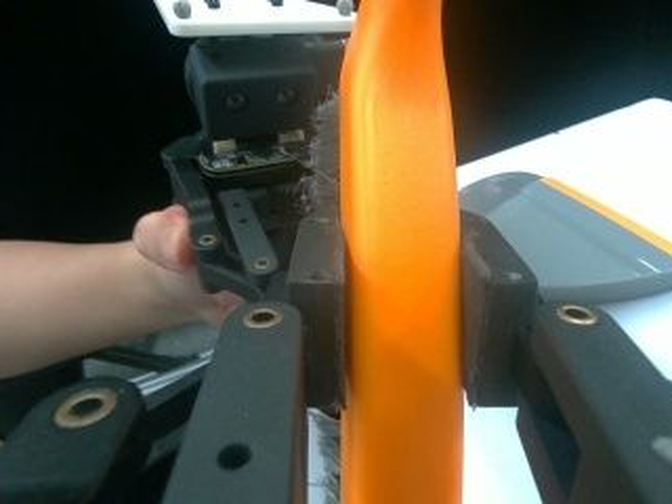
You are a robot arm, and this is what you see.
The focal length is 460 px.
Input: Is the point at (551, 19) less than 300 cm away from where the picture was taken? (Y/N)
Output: Y.
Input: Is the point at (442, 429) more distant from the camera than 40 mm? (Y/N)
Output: Y.
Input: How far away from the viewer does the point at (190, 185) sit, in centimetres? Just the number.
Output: 17.4
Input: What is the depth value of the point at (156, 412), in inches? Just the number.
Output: 2.7
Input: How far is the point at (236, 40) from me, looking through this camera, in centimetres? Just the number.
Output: 16.4
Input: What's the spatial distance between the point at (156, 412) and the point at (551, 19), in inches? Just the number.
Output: 51.9
